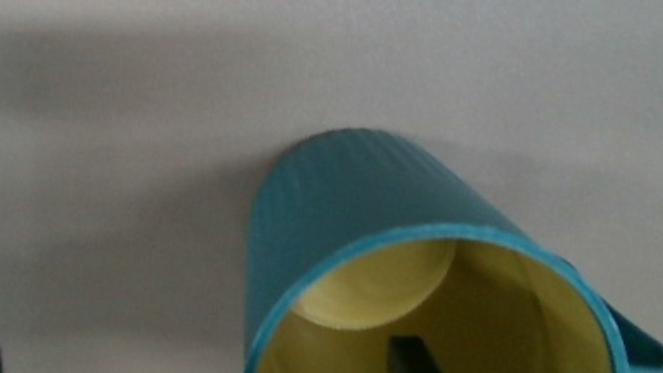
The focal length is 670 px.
Left or right of the claw is the cup @ <425, 296>?
right
How far forward is the cup @ <425, 296>, measured from the fingertips along where the gripper points (centimeters)?
6.5
